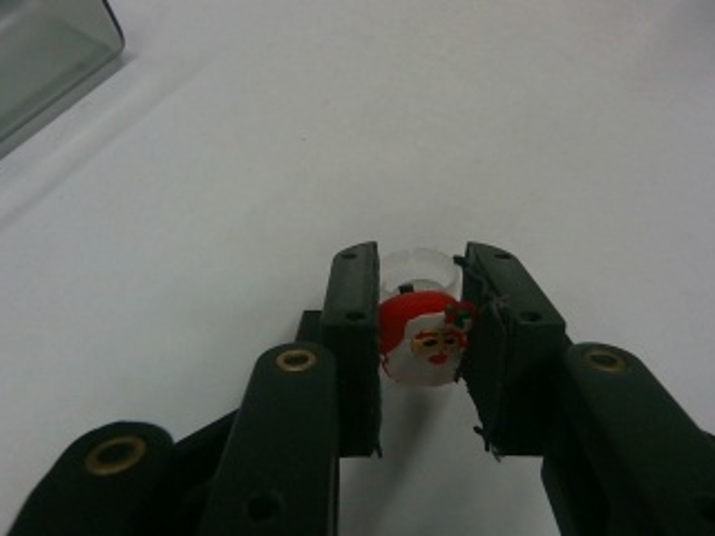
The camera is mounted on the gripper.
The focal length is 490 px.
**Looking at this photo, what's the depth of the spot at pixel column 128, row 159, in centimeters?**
about 15.8 centimeters

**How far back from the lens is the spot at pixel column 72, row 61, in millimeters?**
about 168 millimeters

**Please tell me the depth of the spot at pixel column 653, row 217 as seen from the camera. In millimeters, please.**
about 140 millimeters

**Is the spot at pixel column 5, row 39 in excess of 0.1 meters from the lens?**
yes

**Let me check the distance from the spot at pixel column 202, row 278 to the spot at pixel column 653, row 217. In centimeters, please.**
about 13.3 centimeters

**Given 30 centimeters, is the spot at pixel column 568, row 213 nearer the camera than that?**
yes

